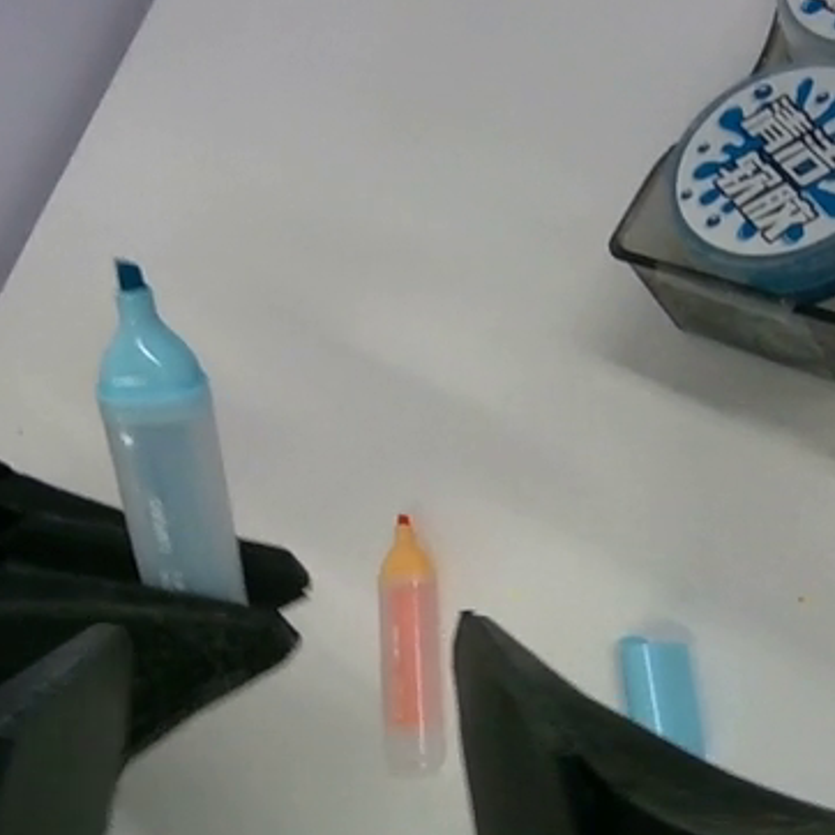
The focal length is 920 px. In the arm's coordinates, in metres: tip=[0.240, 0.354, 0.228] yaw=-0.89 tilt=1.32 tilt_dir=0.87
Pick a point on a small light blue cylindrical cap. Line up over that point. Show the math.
Small light blue cylindrical cap: at (658, 681)
Where the gripper would land: (661, 762)
Gap right in the picture ≈ 0.006 m
Gap up in the picture ≈ 0.025 m
Picture right, in the arm's axes = (cos(yaw), sin(yaw)) = (cos(-0.89), sin(-0.89)) = (0.629, -0.777)
Picture up, in the arm's axes = (-sin(yaw), cos(yaw)) = (0.777, 0.629)
Move = gap right × picture right + gap up × picture up = 0.006 × (0.629, -0.777) + 0.025 × (0.777, 0.629) = (0.023, 0.011) m
Target = tip + move = (0.240, 0.354) + (0.023, 0.011) = (0.263, 0.365) m
Length of the move = √(0.023² + 0.011²) = 0.025 m
Already lined up (within 0.02 m)? 0.025 ≥ 0.02, so no
